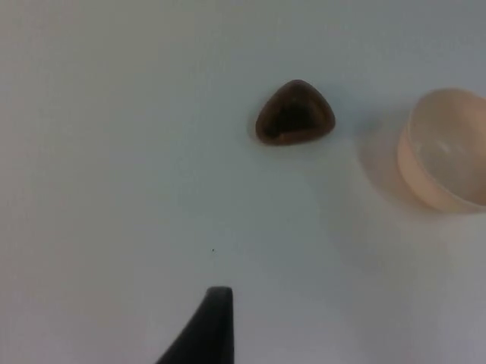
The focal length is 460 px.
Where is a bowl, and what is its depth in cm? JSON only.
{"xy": [443, 138], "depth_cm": 55.4}
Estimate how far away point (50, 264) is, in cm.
41.4
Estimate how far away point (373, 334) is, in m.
0.45
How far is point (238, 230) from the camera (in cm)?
46.6
